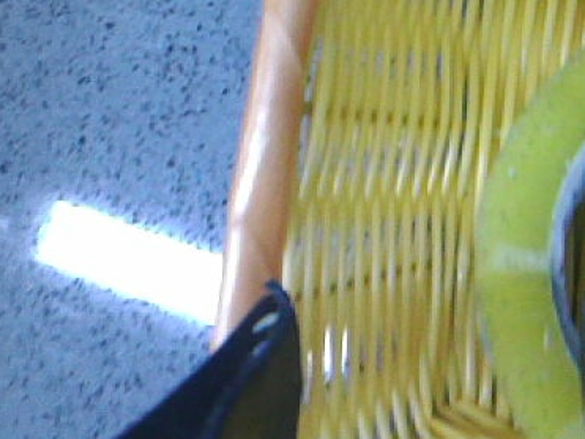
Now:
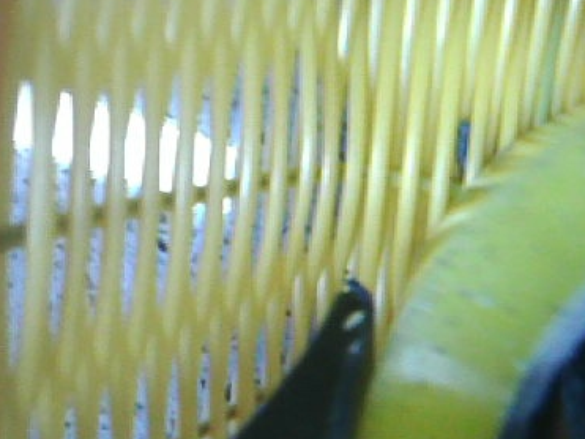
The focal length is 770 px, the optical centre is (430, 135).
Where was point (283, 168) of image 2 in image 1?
[430, 114]
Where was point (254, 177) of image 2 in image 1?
[415, 116]
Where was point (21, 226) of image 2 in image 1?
[311, 103]
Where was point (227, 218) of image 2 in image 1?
[401, 139]
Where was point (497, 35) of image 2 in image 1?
[560, 42]
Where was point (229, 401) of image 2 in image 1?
[395, 259]
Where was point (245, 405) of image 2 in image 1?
[403, 266]
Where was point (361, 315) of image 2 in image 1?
on the gripper
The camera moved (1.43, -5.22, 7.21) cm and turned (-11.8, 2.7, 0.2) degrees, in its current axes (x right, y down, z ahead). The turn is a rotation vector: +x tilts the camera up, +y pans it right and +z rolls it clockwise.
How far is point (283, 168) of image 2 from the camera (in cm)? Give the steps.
In image 1: (430, 114)
Lens distortion: small
Without the rotation = (430, 114) rotated by (11.8, -2.7, -0.2) degrees = (393, -48)
Parallax in y = -48 − 168 = -216 px
Pixels from centre = -48 − 135 = -183 px
Depth = (focal length × move down − pixels from centre × move ahead) / parallax = (770 × (-5.22) − (-183) × 7.21) / (-216) = (-4019.4 − (-1319.43)) / (-216) = -2699.97 / (-216) = 12.5 cm
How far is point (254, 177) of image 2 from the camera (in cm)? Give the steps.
In image 1: (415, 116)
Lens distortion: small
Without the rotation = (415, 116) rotated by (11.8, -2.7, -0.2) degrees = (377, -46)
Parallax in y = -46 − 177 = -223 px
Pixels from centre = -46 − 135 = -181 px
Depth = (focal length × move down − pixels from centre × move ahead) / parallax = (770 × (-5.22) − (-181) × 7.21) / (-223) = (-4019.4 − (-1305.01)) / (-223) = -2714.39 / (-223) = 12.2 cm
